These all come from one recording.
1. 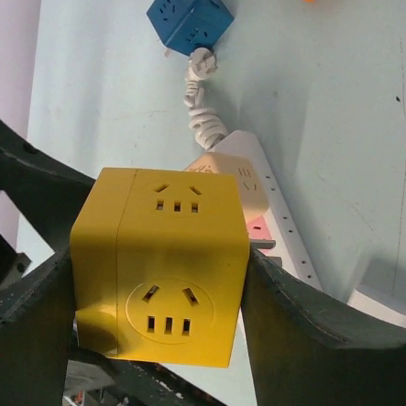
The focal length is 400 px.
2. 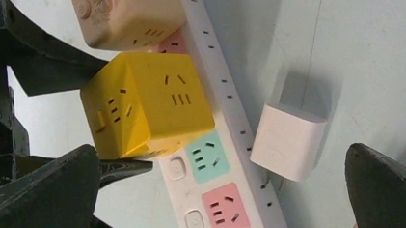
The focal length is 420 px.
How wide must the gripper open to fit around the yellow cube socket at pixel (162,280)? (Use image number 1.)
2 in.
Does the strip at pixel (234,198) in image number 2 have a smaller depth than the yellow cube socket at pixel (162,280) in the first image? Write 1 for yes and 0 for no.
0
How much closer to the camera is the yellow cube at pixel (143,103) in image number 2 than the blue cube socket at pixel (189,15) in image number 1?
6 in.
